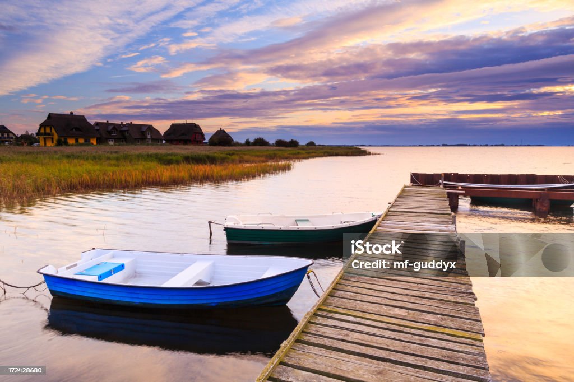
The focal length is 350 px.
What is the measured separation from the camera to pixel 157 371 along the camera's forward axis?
604 centimetres

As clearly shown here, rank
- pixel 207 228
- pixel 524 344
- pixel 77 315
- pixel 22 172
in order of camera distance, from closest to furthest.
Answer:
pixel 524 344
pixel 77 315
pixel 207 228
pixel 22 172

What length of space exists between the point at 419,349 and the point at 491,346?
310 cm

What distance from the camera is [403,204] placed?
15406 millimetres

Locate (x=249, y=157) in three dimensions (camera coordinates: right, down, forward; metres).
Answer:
(-5.22, -4.75, 49.22)

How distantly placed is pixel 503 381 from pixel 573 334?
266 cm

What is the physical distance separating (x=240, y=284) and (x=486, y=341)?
16.0 ft

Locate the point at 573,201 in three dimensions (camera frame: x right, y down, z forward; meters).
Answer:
(17.84, 0.65, 21.91)

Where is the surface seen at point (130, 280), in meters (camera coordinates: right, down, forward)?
(-3.89, 2.22, 8.73)

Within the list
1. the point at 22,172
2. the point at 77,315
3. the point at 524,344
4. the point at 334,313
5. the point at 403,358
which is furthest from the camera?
the point at 22,172

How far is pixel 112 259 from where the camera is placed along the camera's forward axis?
29.8ft

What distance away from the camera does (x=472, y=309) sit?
5605 millimetres

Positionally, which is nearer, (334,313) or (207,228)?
(334,313)

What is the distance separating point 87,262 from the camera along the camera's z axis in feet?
28.5

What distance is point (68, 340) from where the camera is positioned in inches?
274

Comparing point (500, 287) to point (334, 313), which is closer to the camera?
point (334, 313)

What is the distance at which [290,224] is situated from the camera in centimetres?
1355

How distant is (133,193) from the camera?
2408 cm

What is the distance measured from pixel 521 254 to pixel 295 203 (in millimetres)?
13060

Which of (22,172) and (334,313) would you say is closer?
(334,313)

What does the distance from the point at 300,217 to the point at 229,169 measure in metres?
20.3

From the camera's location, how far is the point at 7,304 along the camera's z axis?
8.33 m

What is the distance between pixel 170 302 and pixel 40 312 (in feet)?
10.8
